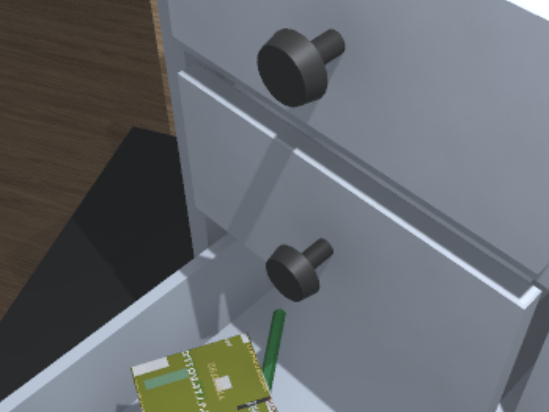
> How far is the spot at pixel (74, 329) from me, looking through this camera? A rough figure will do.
About 72 centimetres.
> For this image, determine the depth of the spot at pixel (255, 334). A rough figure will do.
About 55 centimetres.
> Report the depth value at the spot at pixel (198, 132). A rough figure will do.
About 42 centimetres.
